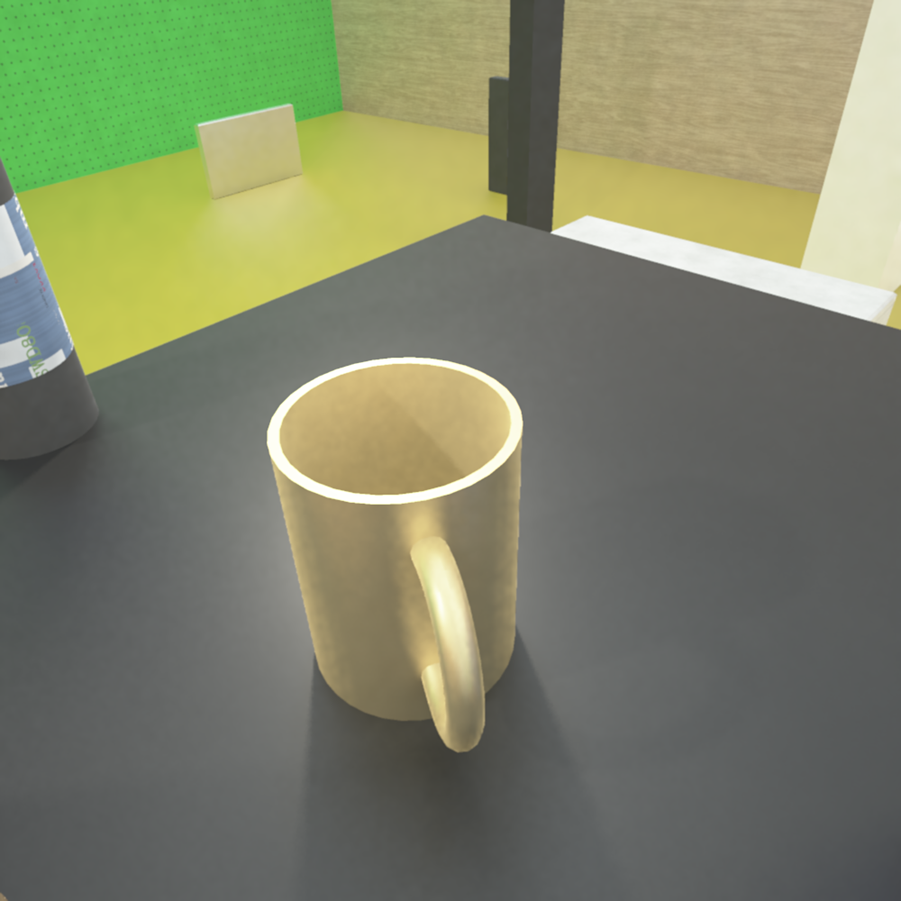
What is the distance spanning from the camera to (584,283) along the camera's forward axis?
499 millimetres

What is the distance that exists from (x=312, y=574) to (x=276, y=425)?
0.044 m

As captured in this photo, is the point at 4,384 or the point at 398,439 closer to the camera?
the point at 398,439

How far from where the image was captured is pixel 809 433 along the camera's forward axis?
0.350 metres

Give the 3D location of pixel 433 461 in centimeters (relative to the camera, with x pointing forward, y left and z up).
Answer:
(25.5, 0.6, -0.4)

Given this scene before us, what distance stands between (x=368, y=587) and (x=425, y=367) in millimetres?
75

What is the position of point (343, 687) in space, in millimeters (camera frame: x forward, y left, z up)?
(233, 35, -77)

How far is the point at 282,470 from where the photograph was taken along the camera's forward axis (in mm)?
189

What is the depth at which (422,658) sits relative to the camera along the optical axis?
214 millimetres

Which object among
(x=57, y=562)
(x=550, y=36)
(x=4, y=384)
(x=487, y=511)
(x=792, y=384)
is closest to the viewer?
(x=487, y=511)

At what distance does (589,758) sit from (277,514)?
0.543 feet

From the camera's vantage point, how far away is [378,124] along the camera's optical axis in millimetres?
4098

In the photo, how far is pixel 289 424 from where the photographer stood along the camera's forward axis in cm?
21.4

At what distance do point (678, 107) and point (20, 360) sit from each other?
10.969 ft

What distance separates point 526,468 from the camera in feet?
1.099

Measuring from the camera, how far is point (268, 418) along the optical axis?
37.6 centimetres

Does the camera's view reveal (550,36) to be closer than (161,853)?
No
